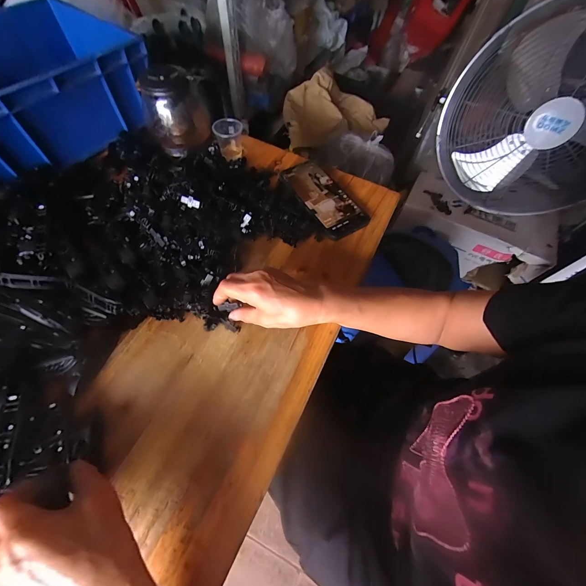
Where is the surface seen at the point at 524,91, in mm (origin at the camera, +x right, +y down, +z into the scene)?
(515, -448, 596)

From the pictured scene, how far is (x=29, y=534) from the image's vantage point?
181 mm

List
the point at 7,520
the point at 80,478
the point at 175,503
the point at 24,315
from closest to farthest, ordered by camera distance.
the point at 7,520
the point at 80,478
the point at 175,503
the point at 24,315

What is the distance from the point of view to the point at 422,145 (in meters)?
0.77

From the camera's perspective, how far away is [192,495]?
0.26m

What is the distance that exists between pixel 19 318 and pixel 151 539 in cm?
28.0

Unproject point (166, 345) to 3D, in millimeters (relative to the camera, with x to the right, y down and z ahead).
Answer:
(-156, 65, 328)

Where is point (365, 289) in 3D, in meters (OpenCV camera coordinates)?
(0.091, -0.004, 0.335)

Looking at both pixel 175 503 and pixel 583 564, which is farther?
pixel 175 503

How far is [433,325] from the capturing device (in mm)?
335

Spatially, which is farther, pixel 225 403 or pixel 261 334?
pixel 261 334

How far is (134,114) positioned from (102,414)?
52.7 centimetres

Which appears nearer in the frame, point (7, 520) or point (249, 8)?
point (7, 520)

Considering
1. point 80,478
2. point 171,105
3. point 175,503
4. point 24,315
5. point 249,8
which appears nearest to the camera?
point 80,478

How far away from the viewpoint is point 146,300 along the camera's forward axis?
13.32 inches

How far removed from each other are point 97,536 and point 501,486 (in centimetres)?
28.5

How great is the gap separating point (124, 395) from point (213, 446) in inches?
4.49

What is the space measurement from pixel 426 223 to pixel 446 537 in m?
0.77

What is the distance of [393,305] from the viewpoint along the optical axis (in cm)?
32.2

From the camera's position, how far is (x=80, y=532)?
0.19 metres

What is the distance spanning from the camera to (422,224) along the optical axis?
0.80 m

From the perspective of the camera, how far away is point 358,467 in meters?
0.33

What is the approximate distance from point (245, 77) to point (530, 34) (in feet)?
2.92
